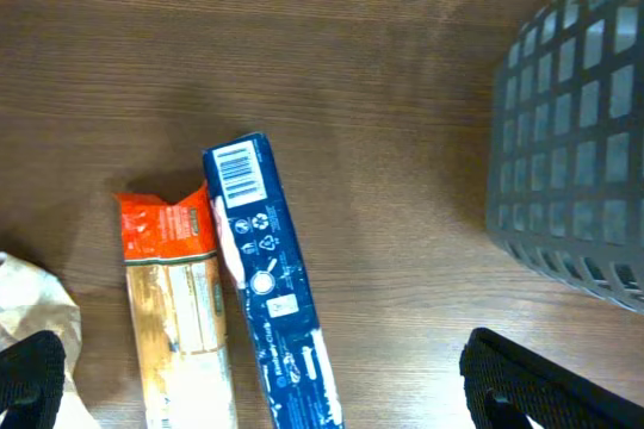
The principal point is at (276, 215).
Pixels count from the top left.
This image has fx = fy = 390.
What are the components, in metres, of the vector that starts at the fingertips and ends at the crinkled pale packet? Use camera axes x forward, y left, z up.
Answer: 0.228, 0.223, -0.039
